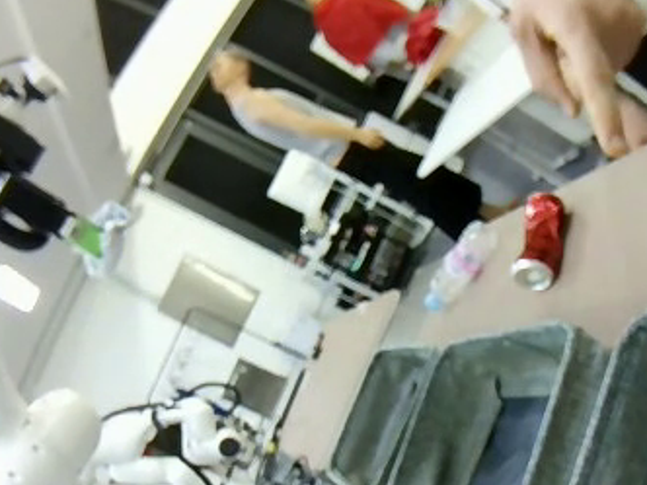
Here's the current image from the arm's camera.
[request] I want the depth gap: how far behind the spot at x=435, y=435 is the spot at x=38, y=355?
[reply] 16.2 ft.
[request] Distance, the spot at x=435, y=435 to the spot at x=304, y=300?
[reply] 19.2 ft.
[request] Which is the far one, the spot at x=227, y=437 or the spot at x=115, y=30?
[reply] The spot at x=115, y=30.
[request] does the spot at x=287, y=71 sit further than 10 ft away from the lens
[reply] Yes.
